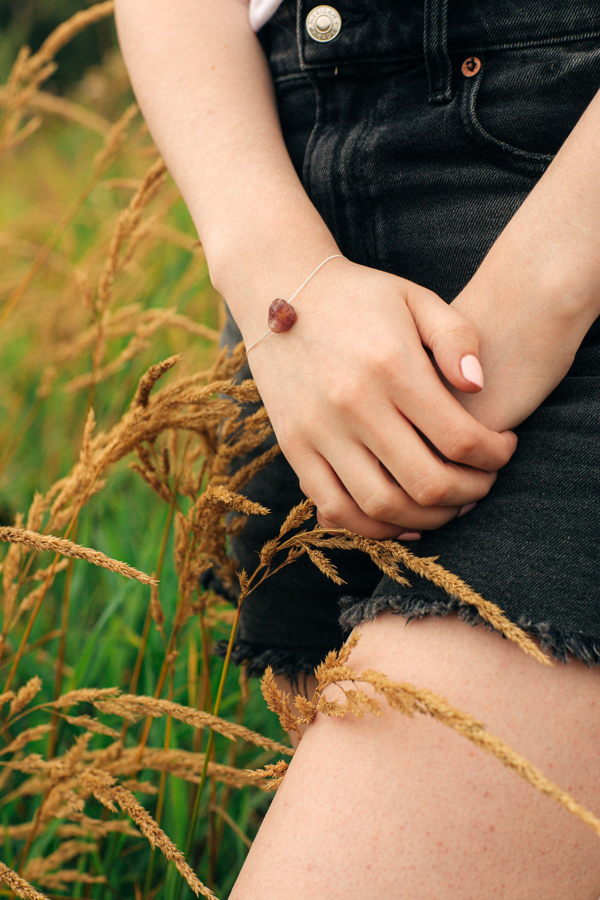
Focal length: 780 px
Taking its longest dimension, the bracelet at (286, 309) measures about 6 cm.
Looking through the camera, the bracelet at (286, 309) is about 34 cm away.
